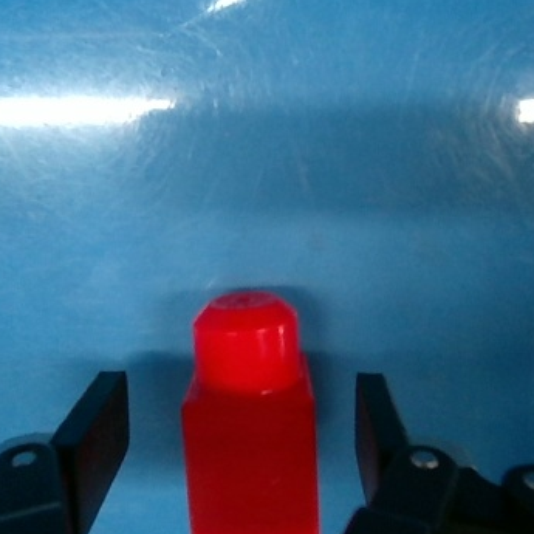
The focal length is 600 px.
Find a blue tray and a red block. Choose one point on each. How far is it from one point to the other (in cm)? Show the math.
Blue tray: at (243, 99), depth ≈ 16.1 cm
Red block: at (249, 441), depth ≈ 14.3 cm
Difference in the image plane ≈ 8.5 cm
Depth difference = 16.1 - 14.3 = 1.8 cm
Total distance = sqrt(difference in the image plane^2 + depth difference^2) = sqrt(8.5^2 + 1.8^2) = 8.7 cm
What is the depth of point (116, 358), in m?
0.169
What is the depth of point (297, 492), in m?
0.144
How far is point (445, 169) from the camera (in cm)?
16.4
